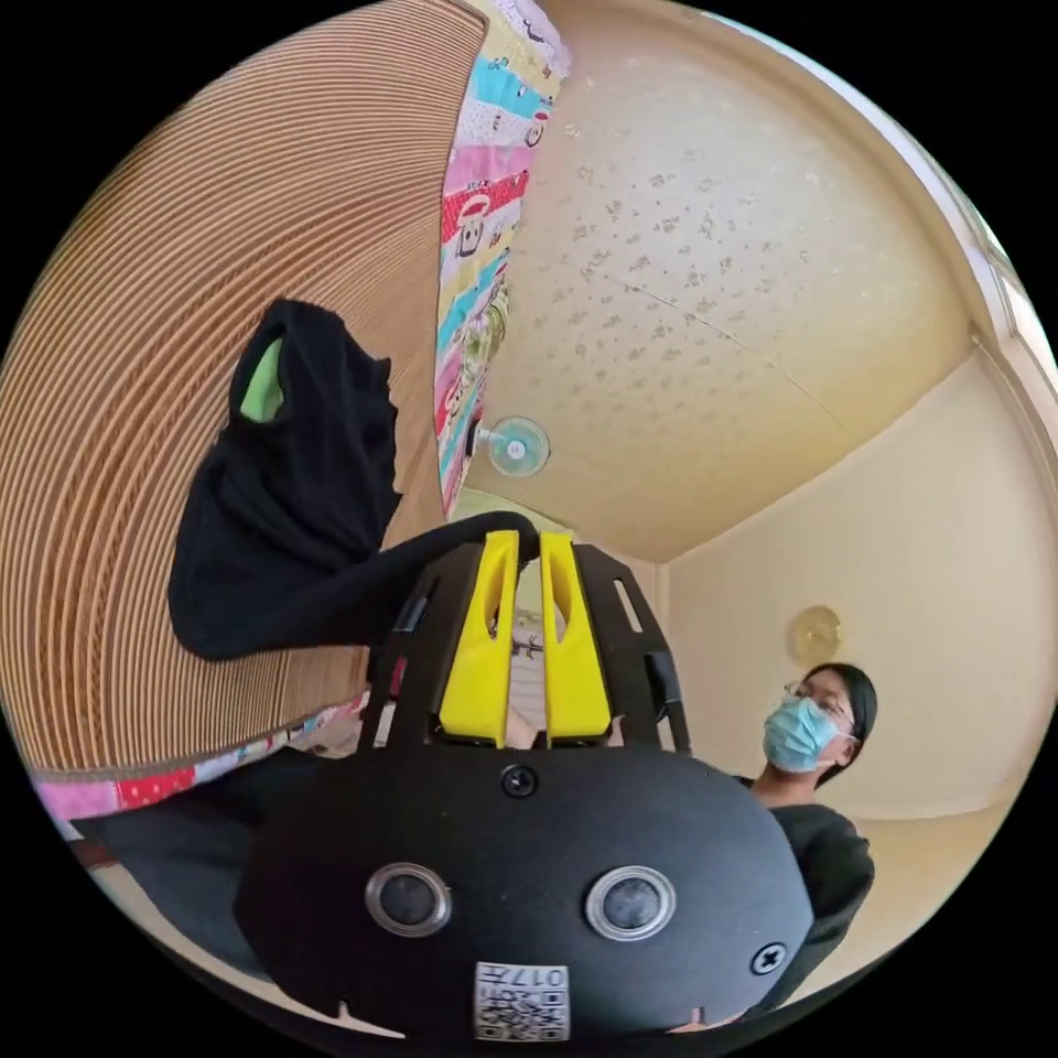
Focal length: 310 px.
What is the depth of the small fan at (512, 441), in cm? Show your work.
Real size ≈ 33.8 cm
Opposite edges: (512, 418), (512, 476)
Size in pixels = 476 - 418 = 58 px
Distance from the camera = focal length × real size / size in pixels = 310 × 33.8 / 58 = 180.7 cm
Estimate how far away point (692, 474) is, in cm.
205.2
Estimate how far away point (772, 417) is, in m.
1.45
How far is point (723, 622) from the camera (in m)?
2.37
